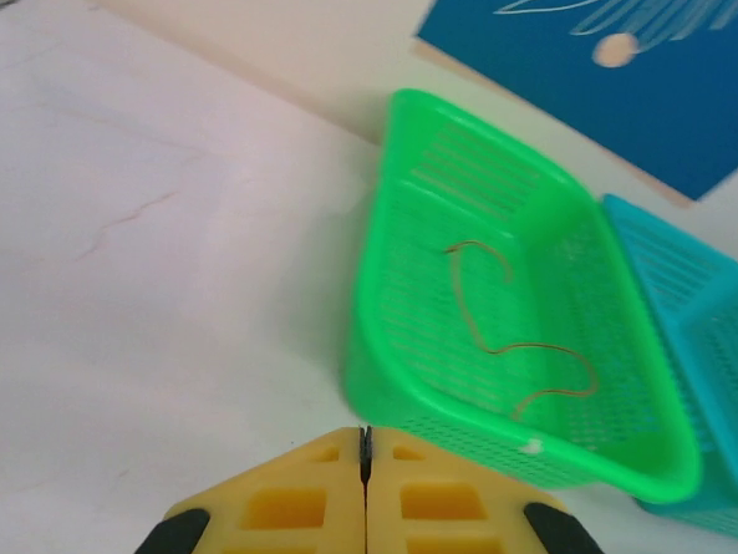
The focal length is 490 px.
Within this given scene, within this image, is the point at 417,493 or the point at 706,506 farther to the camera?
the point at 706,506

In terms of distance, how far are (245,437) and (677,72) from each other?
551 millimetres

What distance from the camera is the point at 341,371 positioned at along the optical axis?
0.356 meters

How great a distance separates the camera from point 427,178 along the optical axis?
54.9cm

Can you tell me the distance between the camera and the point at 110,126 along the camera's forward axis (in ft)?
1.308

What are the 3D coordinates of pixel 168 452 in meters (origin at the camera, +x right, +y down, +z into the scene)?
(-0.111, 0.097, 0.268)

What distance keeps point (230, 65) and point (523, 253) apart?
393mm

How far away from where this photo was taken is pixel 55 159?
35.1 centimetres

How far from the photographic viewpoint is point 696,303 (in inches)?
25.10

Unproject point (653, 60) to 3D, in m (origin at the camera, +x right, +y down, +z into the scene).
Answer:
(0.296, -0.225, 0.506)

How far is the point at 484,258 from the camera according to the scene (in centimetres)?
53.3

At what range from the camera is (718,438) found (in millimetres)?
340

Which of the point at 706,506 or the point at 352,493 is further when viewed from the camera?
the point at 706,506

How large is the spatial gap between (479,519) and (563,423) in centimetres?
39.3

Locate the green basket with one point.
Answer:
(377, 285)

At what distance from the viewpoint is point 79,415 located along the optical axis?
10.16 inches

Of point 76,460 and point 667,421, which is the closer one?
point 76,460

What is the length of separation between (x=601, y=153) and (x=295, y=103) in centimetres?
36.6
